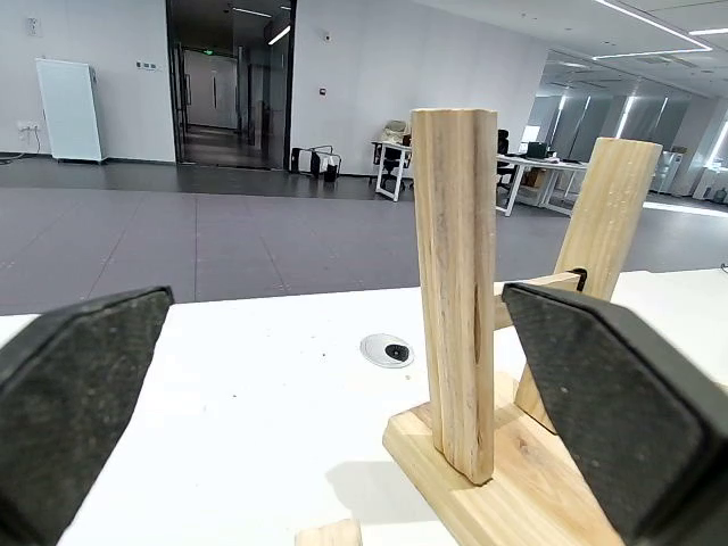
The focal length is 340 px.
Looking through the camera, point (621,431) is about 57 millimeters away.
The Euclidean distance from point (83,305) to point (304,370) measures 271 millimeters.
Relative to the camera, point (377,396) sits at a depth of 306 millimeters.
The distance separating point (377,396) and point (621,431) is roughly 262 millimeters.
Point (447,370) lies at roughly 200 millimeters from the camera.
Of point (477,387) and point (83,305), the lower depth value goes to point (83,305).
